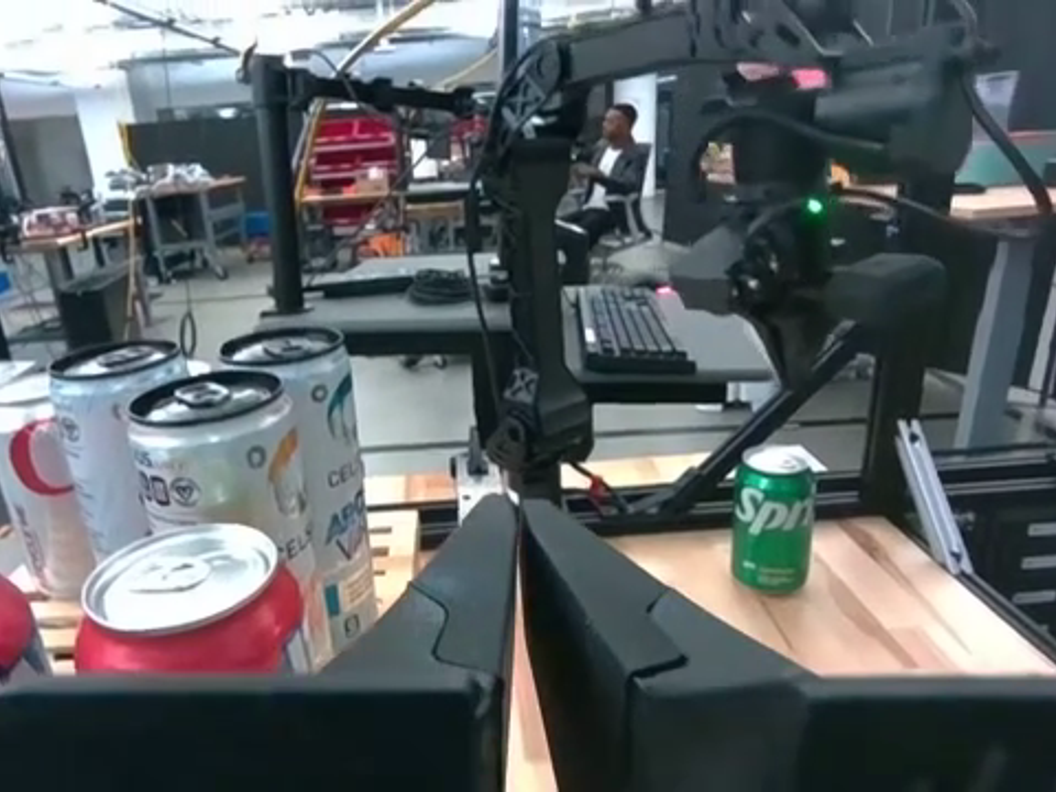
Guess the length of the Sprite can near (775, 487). 5.1 inches.
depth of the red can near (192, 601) 7.5 inches.
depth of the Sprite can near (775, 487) 23.3 inches.
